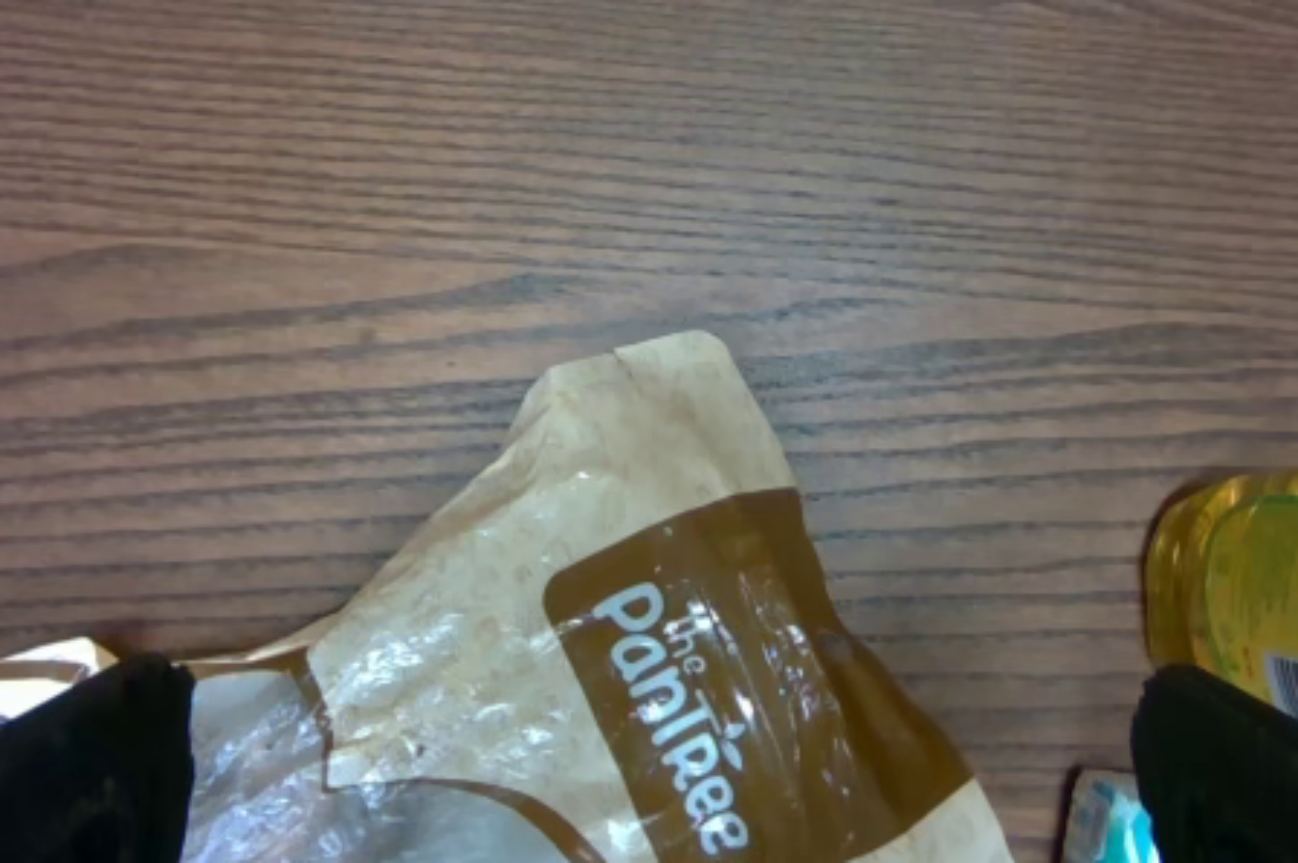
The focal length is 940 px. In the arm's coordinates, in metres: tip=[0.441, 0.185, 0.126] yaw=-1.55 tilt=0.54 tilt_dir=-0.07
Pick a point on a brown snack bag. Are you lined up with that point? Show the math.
Brown snack bag: at (589, 705)
Going straight down, the gripper lands at: (662, 592)
Offset right in the image: about -0.013 m
Offset up in the image: about -0.021 m
Image right, in the arm's axes = (cos(yaw), sin(yaw)) = (cos(-1.55), sin(-1.55)) = (0.021, -1.000)
Image up, in the arm's axes = (-sin(yaw), cos(yaw)) = (1.000, 0.021)
Move = offset right * image right + offset up * image up = -0.013 * (0.021, -1.000) + (-0.021) * (1.000, 0.021) = (-0.021, 0.013) m
New position = tip + move = (0.441, 0.185) + (-0.021, 0.013) = (0.420, 0.198) m
Distance to move = sqrt((-0.021)^2 + 0.013^2) = 0.025 m
Lined up (within 0.02 m)? 0.025 >= 0.02, so no
